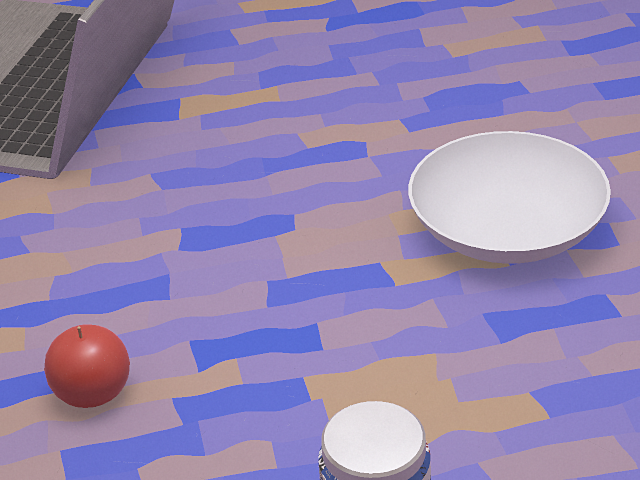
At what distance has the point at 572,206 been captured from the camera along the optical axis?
4.272 ft

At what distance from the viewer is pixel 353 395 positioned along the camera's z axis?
3.769ft

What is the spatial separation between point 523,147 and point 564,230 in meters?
0.099

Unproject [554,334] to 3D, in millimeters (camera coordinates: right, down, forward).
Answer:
(192, 77, 1190)

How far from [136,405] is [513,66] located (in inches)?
23.16

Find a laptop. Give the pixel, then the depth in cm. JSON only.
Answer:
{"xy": [44, 70], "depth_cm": 153.7}

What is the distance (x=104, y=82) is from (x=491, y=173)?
0.393m

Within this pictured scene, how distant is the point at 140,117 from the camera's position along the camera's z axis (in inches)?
58.18

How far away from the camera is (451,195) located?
1.325 m

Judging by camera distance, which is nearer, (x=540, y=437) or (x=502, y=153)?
(x=540, y=437)

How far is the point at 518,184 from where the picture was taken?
1.337m

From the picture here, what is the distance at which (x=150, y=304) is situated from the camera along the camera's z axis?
1249mm

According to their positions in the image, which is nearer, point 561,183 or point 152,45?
point 561,183

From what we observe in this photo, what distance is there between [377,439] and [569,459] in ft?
0.655

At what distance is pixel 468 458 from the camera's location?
3.575ft

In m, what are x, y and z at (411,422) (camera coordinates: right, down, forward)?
(0.061, 0.121, 0.963)

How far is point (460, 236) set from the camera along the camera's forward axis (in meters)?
1.290

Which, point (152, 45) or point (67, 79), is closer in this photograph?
point (67, 79)
